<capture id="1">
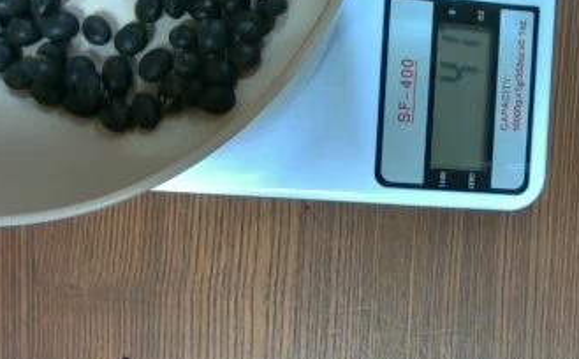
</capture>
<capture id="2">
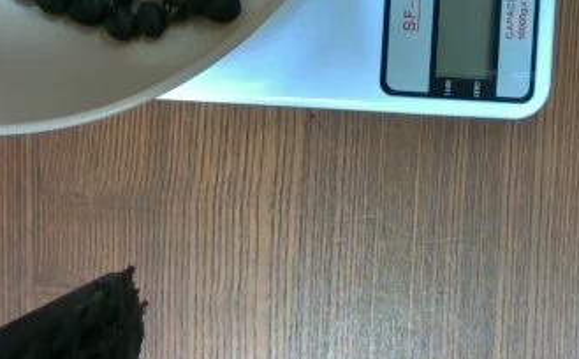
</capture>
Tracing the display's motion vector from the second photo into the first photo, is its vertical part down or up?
Down
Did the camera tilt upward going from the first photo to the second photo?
No
